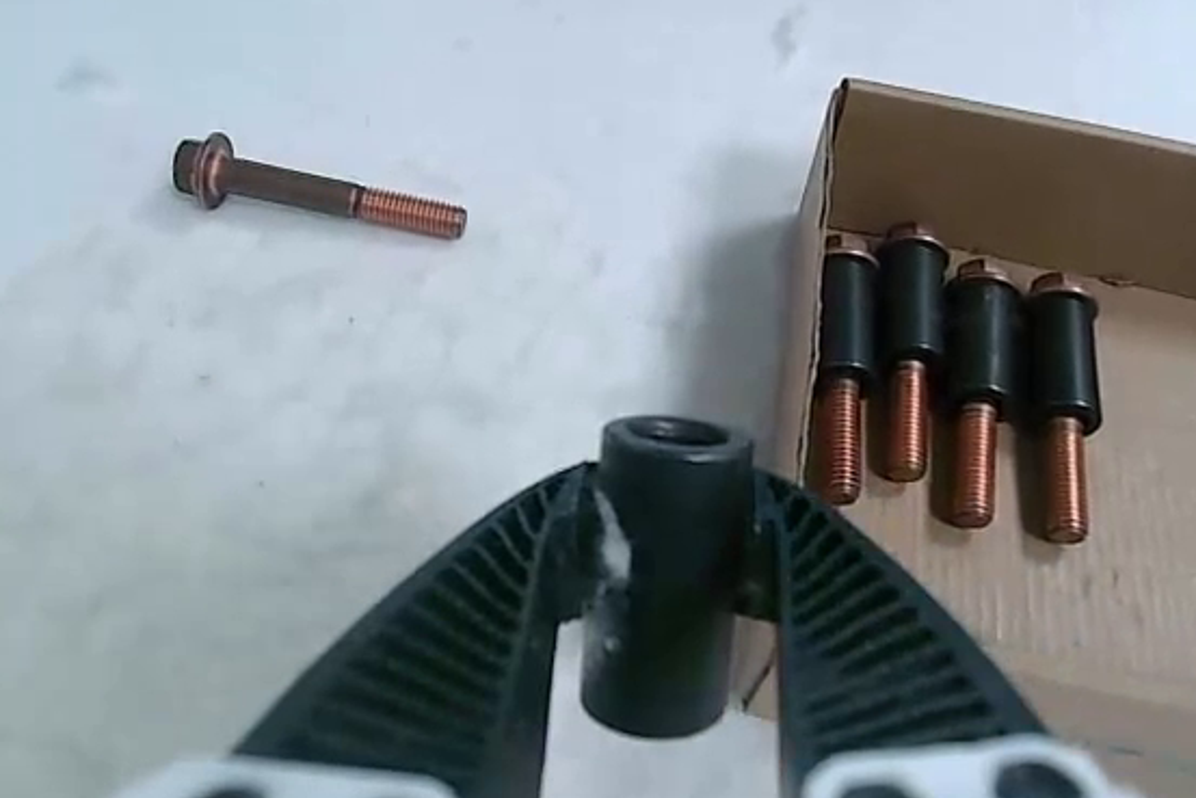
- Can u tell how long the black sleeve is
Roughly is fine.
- around 4 centimeters
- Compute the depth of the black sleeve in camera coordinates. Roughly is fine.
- around 12 centimeters
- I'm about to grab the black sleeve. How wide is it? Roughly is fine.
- around 2 centimeters
